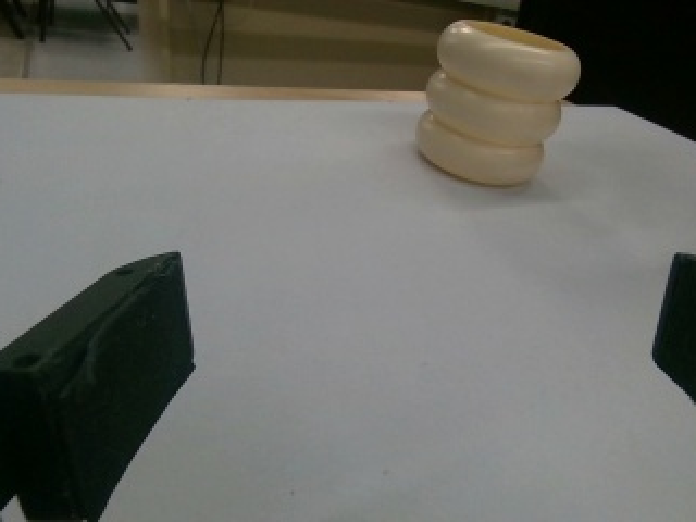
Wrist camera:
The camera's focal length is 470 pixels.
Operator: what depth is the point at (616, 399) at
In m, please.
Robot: It's 0.197 metres away.
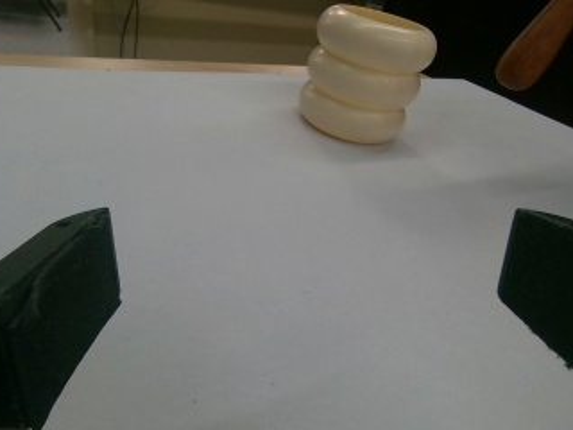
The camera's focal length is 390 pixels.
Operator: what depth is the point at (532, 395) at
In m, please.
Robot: It's 0.177 metres away.
